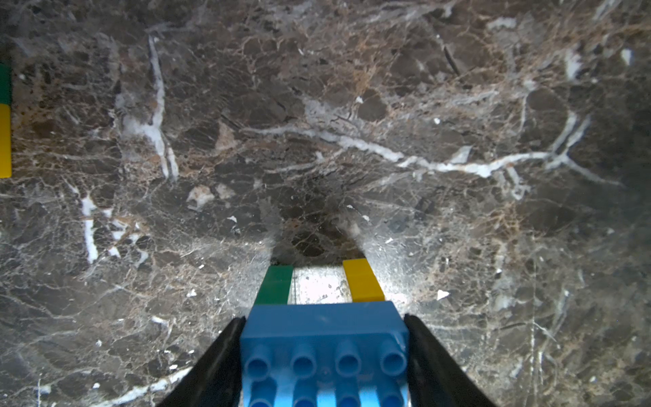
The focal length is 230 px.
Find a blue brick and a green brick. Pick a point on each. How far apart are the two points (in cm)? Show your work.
Blue brick: at (323, 335), depth ≈ 7.9 cm
Green brick: at (276, 285), depth ≈ 12.2 cm
Difference across the image ≈ 2.4 cm
Depth difference = 12.2 - 7.9 = 4.3 cm
Distance = √(difference across the image² + depth difference²) = √(2.4² + 4.3²) = 4.9 cm
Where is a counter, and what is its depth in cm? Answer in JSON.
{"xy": [317, 140], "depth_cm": 13.2}
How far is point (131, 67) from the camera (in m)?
0.12
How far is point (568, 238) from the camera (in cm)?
14.5
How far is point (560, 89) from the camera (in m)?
0.13
